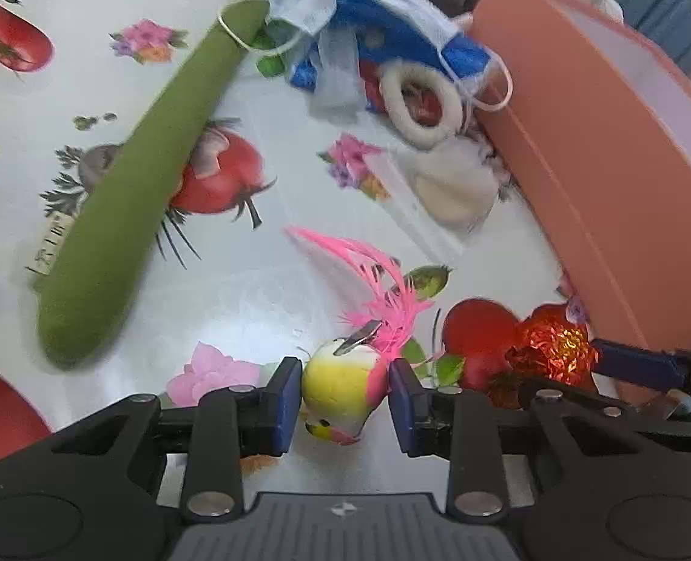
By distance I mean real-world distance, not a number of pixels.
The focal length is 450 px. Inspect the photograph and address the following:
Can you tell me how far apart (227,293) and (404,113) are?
0.597 feet

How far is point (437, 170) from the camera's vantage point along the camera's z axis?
27.7 cm

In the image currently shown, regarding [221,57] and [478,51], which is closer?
[221,57]

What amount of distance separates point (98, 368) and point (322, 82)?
0.221 m

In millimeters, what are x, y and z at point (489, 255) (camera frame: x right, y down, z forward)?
(91, -16, 278)

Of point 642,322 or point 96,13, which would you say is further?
point 96,13

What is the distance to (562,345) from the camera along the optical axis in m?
0.195

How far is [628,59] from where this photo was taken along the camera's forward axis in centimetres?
42.7

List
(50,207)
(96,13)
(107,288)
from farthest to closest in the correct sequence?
(96,13) > (50,207) > (107,288)

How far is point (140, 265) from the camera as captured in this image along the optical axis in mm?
184

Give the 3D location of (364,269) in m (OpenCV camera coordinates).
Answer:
(0.010, -0.005, 0.227)

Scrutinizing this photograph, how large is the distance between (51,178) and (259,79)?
0.518 feet

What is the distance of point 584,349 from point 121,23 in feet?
1.205

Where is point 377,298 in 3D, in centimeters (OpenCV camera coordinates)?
(1.4, 0.8, 20.9)

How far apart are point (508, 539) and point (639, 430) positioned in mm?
48

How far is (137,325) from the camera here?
0.180 metres

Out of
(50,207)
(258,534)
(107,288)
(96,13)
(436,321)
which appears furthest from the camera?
(96,13)

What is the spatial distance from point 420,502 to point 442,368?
16.4cm

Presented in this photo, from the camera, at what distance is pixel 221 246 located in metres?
0.213

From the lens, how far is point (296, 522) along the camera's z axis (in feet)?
0.189

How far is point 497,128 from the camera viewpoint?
13.24 inches

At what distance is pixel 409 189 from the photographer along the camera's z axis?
0.923 ft

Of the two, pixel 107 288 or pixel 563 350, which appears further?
pixel 563 350
